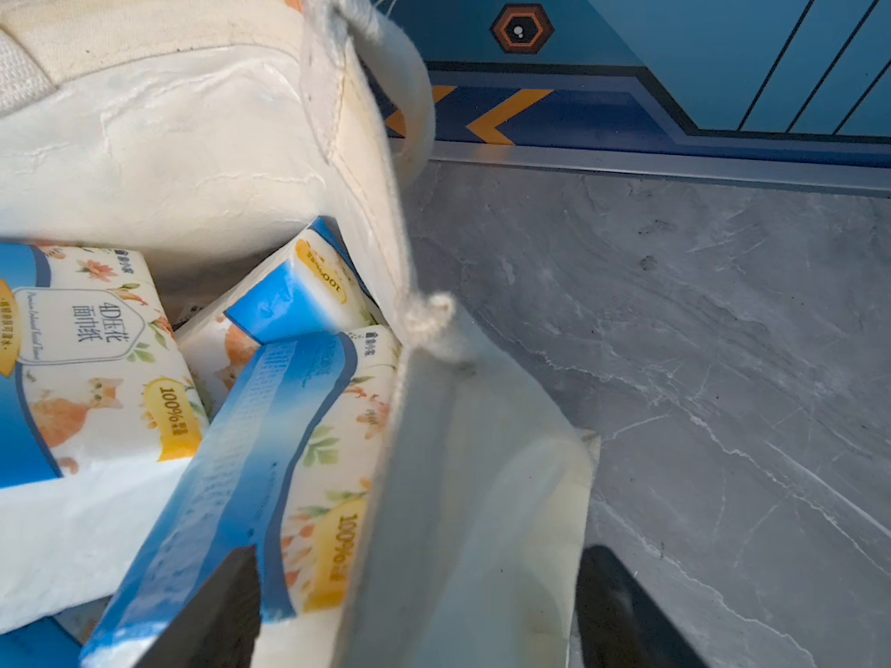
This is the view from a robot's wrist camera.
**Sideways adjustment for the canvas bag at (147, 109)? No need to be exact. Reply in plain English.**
Close to 0.11m to the left.

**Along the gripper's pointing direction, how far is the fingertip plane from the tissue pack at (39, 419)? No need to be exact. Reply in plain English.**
Estimated 0.07m.

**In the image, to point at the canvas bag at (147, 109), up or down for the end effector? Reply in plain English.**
In the picture, up.

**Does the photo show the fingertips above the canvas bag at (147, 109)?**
No.

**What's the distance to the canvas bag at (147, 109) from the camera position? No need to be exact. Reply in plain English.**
Somewhere near 0.20m.

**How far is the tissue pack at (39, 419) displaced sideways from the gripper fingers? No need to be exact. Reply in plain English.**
For the tissue pack at (39, 419): 0.12m to the left.

